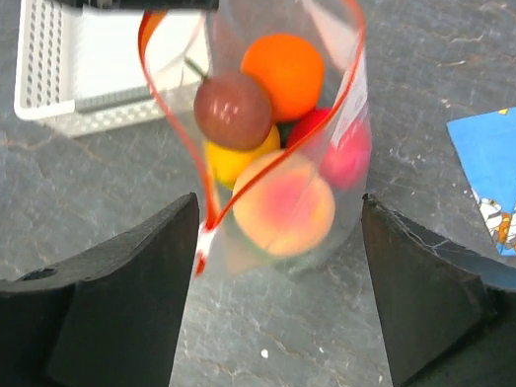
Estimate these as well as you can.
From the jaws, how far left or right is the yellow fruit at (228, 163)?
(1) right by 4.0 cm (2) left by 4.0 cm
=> (2)
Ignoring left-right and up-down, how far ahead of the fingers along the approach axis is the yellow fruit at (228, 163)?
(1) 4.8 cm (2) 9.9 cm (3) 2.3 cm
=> (2)
